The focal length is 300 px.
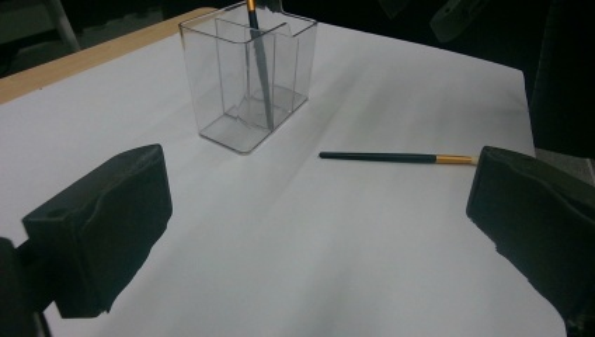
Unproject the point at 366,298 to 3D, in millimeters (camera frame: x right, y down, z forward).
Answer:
(44, 81, 187)

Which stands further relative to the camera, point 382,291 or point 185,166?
point 185,166

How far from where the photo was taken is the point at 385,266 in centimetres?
20.4

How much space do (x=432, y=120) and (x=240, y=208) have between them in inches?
9.50

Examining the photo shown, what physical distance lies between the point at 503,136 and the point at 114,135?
399 mm

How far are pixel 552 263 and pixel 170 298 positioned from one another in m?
0.181

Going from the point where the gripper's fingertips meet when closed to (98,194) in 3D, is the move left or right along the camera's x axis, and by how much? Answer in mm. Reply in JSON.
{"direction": "left", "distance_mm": 48}

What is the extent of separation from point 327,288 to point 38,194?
223 mm

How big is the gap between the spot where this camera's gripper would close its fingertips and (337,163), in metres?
0.166

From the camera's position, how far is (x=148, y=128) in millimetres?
294

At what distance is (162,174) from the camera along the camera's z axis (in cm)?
7.5

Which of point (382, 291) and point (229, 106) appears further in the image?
point (229, 106)

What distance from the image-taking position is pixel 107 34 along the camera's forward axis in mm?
1957

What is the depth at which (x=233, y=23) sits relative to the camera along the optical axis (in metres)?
0.250

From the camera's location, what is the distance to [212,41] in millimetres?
214

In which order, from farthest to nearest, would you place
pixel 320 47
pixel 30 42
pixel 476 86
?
pixel 30 42 > pixel 320 47 > pixel 476 86

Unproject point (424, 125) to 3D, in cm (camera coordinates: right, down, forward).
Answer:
(14.1, -4.6, 33.3)

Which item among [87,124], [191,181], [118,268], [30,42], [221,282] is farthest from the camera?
[30,42]

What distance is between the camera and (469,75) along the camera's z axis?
443mm

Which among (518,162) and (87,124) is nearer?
(518,162)

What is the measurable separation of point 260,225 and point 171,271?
0.065 m

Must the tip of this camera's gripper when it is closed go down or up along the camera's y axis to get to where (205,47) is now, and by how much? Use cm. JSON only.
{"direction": "up", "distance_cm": 9.4}

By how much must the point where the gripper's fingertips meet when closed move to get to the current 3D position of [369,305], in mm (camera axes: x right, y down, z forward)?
(34, 77, 72)

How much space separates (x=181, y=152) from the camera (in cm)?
27.3

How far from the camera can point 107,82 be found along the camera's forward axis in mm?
350

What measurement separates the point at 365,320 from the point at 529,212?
0.136 metres

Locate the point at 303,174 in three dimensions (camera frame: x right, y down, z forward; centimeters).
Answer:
(0.7, 0.6, 26.3)
